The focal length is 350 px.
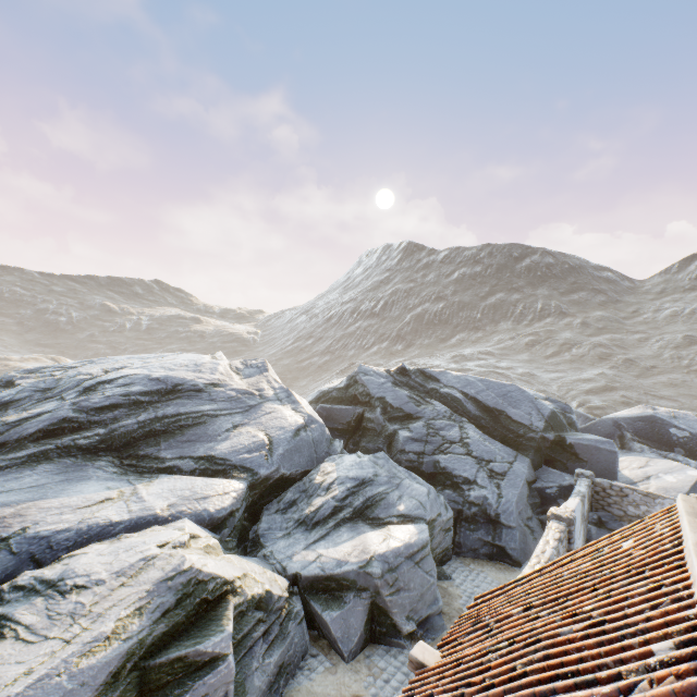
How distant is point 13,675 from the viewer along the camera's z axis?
508 centimetres

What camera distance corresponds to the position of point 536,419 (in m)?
19.3

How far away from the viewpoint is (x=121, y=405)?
47.8 feet

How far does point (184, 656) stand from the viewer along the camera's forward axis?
5992 millimetres

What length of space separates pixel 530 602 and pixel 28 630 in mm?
8403

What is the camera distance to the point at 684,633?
288 cm

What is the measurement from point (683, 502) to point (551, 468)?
14449mm

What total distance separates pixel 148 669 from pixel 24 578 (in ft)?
12.9

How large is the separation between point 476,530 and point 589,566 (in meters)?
10.3

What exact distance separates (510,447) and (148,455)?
56.3ft

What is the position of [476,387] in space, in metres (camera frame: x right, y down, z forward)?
(7.80, 2.36, 21.23)

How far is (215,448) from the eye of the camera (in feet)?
44.5

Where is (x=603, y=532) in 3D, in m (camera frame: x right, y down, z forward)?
(10.81, 7.77, 14.75)

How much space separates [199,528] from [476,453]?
12.4 m

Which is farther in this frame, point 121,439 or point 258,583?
point 121,439

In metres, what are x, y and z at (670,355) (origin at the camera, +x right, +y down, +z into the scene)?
(49.52, 1.09, 53.62)

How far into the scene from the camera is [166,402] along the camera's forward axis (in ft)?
50.5

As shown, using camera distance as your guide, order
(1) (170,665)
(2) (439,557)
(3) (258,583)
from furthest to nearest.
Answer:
(2) (439,557)
(3) (258,583)
(1) (170,665)

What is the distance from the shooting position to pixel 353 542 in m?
10.9

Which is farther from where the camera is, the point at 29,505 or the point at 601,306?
the point at 601,306

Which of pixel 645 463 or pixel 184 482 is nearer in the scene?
pixel 184 482

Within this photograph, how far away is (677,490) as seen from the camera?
1594cm

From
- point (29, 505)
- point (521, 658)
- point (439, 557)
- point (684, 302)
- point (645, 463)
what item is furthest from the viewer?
point (684, 302)
